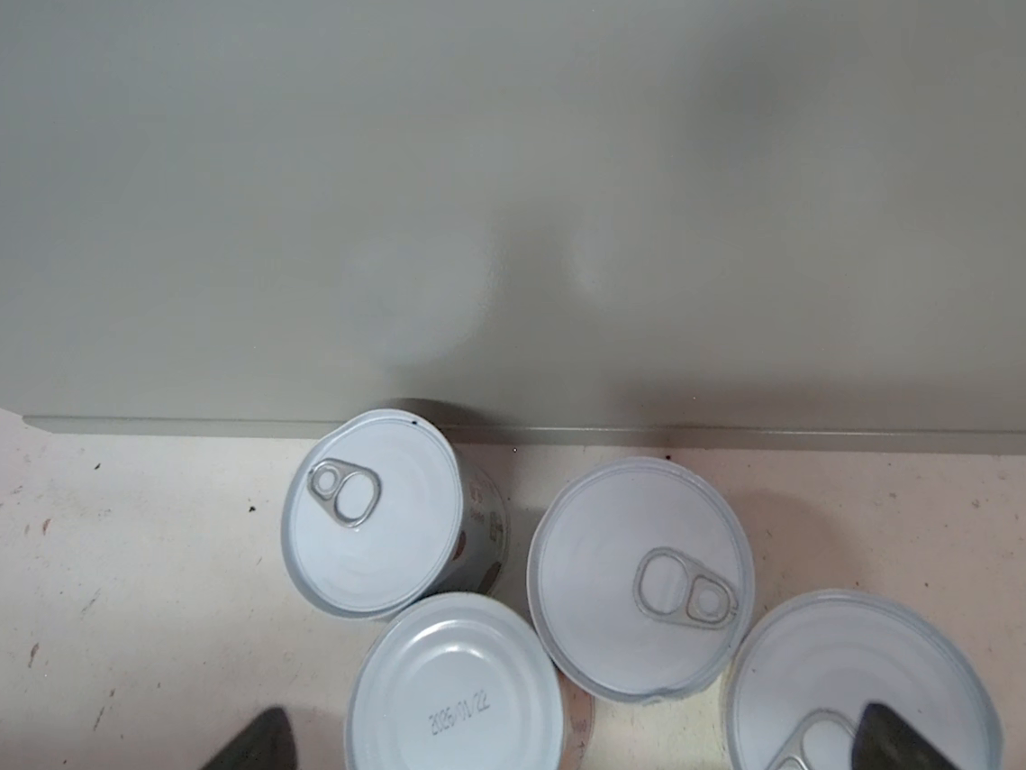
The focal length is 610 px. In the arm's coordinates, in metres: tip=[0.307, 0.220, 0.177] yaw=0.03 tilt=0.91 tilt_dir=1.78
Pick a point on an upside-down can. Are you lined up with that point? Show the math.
Upside-down can: pixel (456, 730)
Where the gripper would land, going straight down: (652, 707)
Gap right in the image ~ -0.059 m
Gap up in the image ~ -0.005 m
Image right, in the arm's axes = (cos(yaw), sin(yaw)) = (cos(0.03), sin(0.03)) = (1.000, 0.030)
Image up, in the arm's axes = (-sin(yaw), cos(yaw)) = (-0.030, 1.000)
Move = gap right * image right + gap up * image up = -0.059 * (1.000, 0.030) + (-0.005) * (-0.030, 1.000) = (-0.059, -0.007) m
New position = tip + move = (0.307, 0.220) + (-0.059, -0.007) = (0.248, 0.213) m
Distance to move = sqrt((-0.059)**2 + (-0.007)**2) = 0.059 m
Lined up (within 0.02 m)? 0.059 >= 0.02, so no
